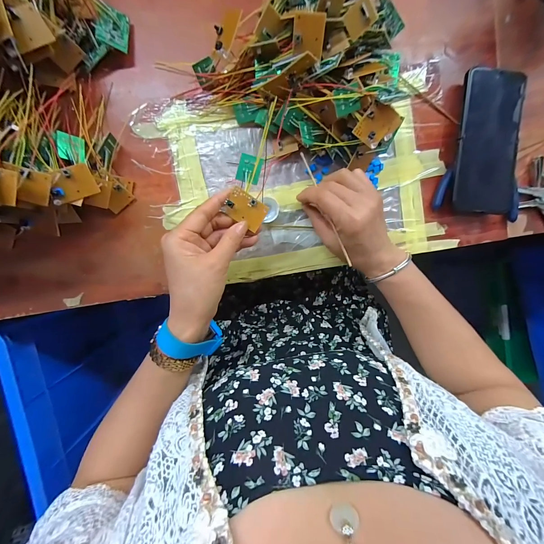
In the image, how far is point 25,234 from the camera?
0.320 m

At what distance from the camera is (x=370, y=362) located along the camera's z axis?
0.822 feet

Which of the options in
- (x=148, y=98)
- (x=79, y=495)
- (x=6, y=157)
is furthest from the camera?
(x=148, y=98)

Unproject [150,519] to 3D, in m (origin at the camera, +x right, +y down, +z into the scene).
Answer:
(-0.073, 0.149, 0.162)

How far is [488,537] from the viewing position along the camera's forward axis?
0.143 metres

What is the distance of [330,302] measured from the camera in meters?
0.417

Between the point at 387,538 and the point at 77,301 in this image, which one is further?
the point at 77,301

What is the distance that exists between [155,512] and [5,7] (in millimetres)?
435

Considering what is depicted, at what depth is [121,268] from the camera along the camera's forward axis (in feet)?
1.111

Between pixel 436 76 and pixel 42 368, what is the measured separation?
2.260ft

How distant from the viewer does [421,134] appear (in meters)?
0.355

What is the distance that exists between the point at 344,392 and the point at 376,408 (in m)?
0.025

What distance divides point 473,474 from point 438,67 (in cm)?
44.8

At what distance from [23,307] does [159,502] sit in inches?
11.79

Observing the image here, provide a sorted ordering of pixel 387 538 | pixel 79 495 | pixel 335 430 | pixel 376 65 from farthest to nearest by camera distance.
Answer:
pixel 376 65
pixel 79 495
pixel 335 430
pixel 387 538

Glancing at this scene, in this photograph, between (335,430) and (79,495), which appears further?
(79,495)

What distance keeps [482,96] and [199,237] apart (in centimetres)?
39.0

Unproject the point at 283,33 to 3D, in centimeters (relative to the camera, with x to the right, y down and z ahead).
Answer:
(1.2, -25.1, 28.2)

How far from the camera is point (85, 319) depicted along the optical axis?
0.492 meters

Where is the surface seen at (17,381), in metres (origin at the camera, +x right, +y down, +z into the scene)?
(-0.338, 0.145, 0.356)

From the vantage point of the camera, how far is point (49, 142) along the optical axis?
0.935ft

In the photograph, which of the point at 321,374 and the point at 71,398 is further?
the point at 71,398

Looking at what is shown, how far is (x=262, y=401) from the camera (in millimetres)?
213
